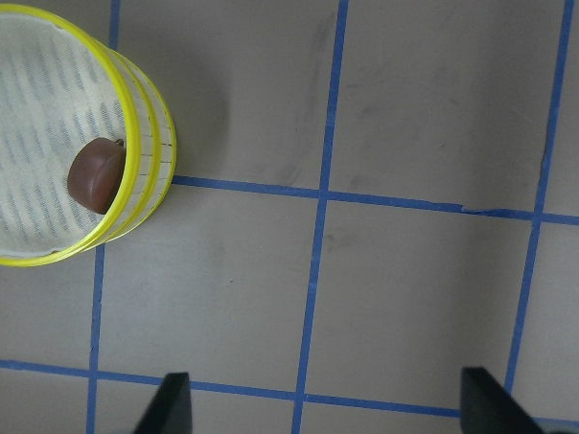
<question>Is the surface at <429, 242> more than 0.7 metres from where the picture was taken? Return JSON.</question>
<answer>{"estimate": false}</answer>
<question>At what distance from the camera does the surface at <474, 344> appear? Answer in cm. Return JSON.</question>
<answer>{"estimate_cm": 50.5}</answer>
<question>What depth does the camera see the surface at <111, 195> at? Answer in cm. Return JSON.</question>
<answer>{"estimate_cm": 38.6}</answer>
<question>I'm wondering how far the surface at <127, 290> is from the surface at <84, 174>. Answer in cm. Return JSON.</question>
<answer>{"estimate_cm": 18.3}</answer>
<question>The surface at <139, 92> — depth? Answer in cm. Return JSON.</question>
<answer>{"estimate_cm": 39.3}</answer>
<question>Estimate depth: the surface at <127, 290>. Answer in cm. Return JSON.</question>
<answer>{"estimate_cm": 51.1}</answer>
